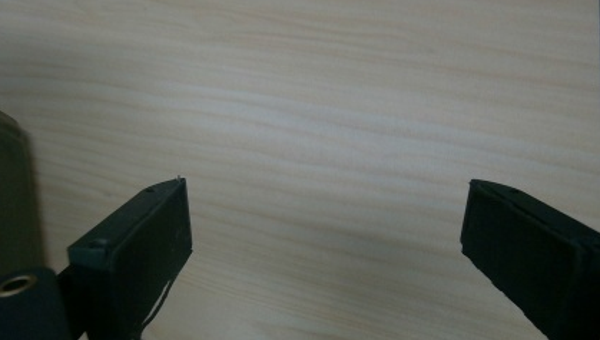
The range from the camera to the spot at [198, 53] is 20 cm.
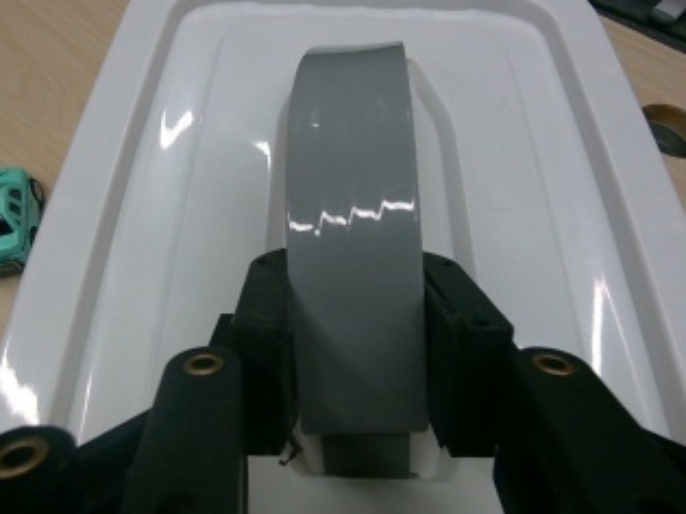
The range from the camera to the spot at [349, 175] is 10 cm.
